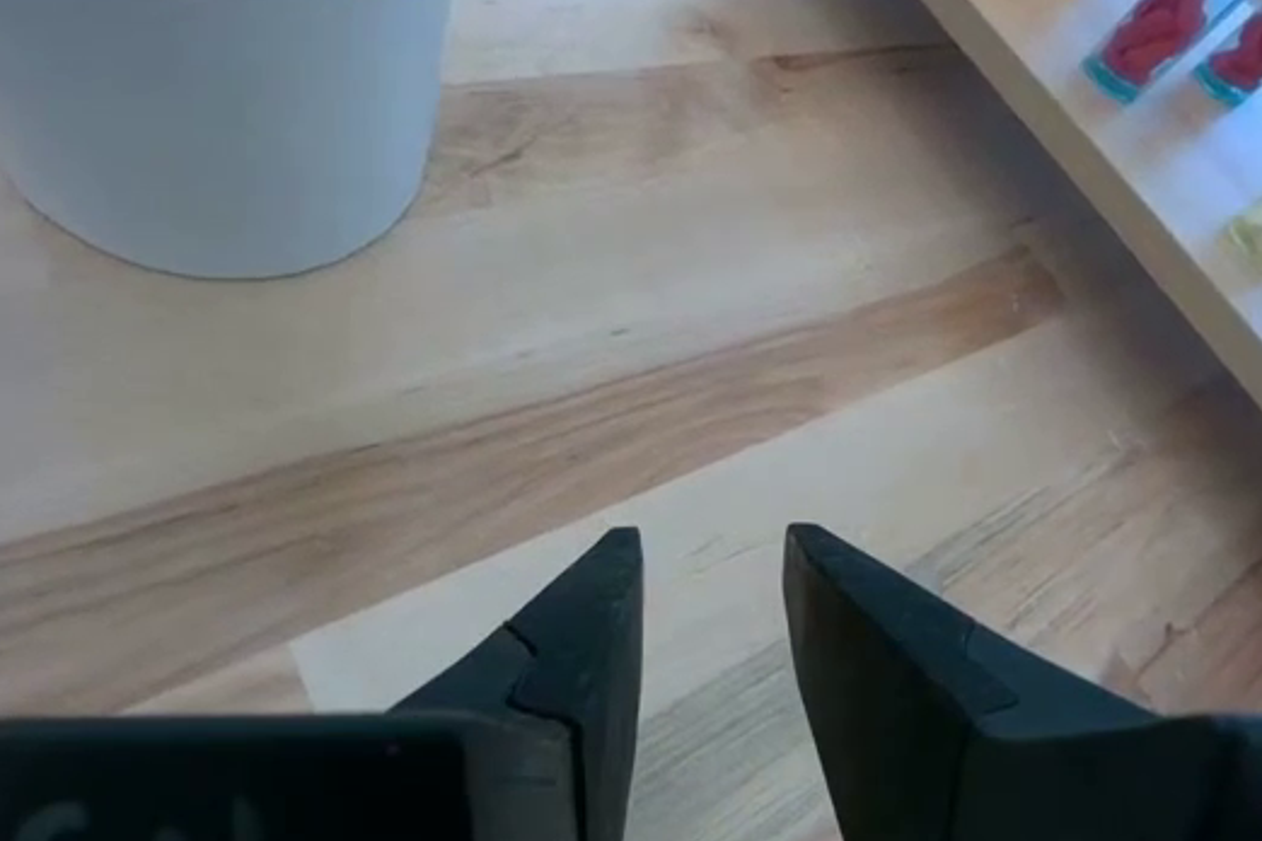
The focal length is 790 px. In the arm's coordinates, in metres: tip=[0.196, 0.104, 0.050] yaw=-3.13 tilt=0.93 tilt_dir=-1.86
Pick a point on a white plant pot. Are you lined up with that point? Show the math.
White plant pot: pixel (206, 112)
Spot straight below the gripper: (584, 659)
Error right in the image ~ -0.083 m
Error up in the image ~ 0.072 m
Image right, in the arm's axes = (cos(yaw), sin(yaw)) = (cos(-3.13), sin(-3.13)) = (-1.000, -0.012)
Image up, in the arm's axes = (-sin(yaw), cos(yaw)) = (0.012, -1.000)
Move = error right * image right + error up * image up = -0.083 * (-1.000, -0.012) + 0.072 * (0.012, -1.000) = (0.084, -0.071) m
Target = tip + move = (0.196, 0.104) + (0.084, -0.071) = (0.280, 0.033) m
Distance to move = sqrt(0.084**2 + (-0.071)**2) = 0.110 m
Lined up (within 0.02 m)? 0.110 >= 0.02, so no
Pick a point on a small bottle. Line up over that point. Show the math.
Small bottle: pixel (1142, 35)
Spot straight below the gripper: (584, 659)
Error right in the image ~ 0.154 m
Error up in the image ~ 0.189 m
Image right, in the arm's axes = (cos(yaw), sin(yaw)) = (cos(-3.13), sin(-3.13)) = (-1.000, -0.012)
Image up, in the arm's axes = (-sin(yaw), cos(yaw)) = (0.012, -1.000)
Move = error right * image right + error up * image up = 0.154 * (-1.000, -0.012) + 0.189 * (0.012, -1.000) = (-0.152, -0.191) m
Target = tip + move = (0.196, 0.104) + (-0.152, -0.191) = (0.044, -0.087) m
Distance to move = sqrt((-0.152)**2 + (-0.191)**2) = 0.244 m
Already lined up (within 0.02 m)? 0.244 >= 0.02, so no
